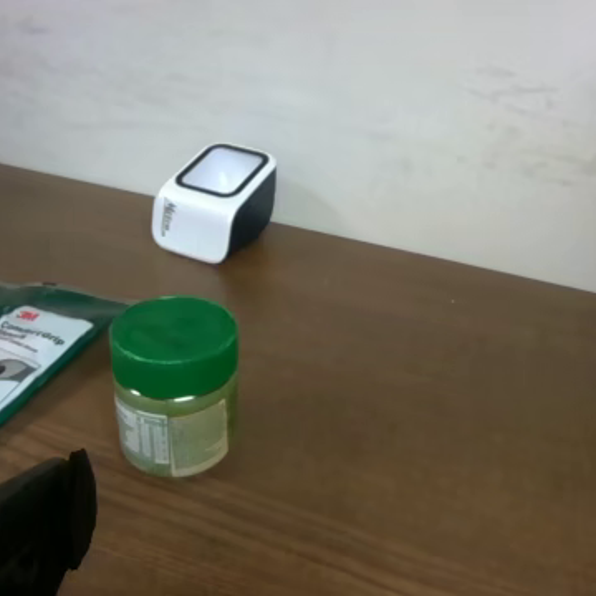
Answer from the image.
Prompt: If you want to line up with the smooth green lid, is it a left or a right move?
Response: left

Prompt: In the approach direction, what's the distance between the fingertips and the smooth green lid in inches? Number only.
Response: 6.9

